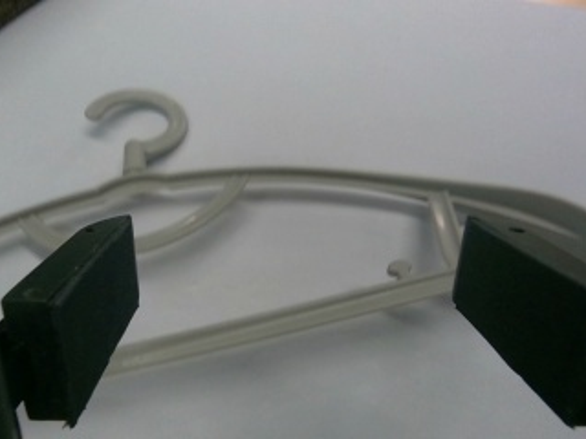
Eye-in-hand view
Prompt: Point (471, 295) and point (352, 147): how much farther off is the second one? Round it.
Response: Approx. 15 centimetres

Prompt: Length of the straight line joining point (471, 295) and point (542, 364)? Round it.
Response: Approx. 2 centimetres

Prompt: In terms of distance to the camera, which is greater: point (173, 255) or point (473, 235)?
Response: Point (173, 255)

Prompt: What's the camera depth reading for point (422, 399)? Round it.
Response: Approx. 17 centimetres

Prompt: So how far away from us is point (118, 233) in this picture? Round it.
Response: Approx. 8 centimetres

